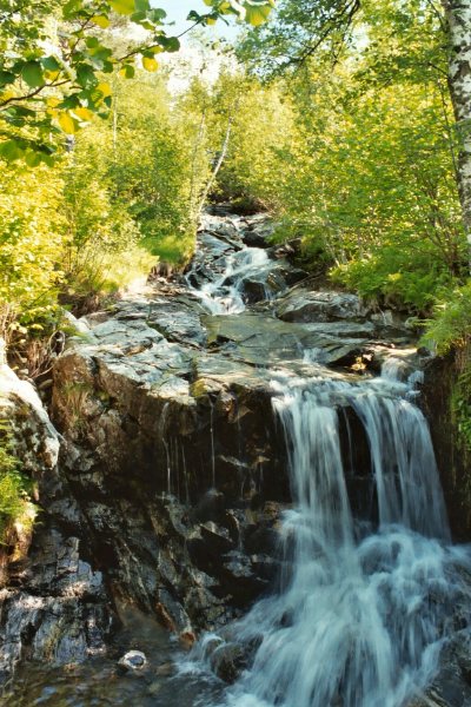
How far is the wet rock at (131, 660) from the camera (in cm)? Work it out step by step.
Opposite edges: (118, 661), (148, 661)
True size ≈ 37.3 cm
Size in pixels = 148 - 118 = 30 px
Focal length ≈ 530 px
Depth = focal length × true size / size in pixels = 530 × 37.3 / 30 = 659.0 cm
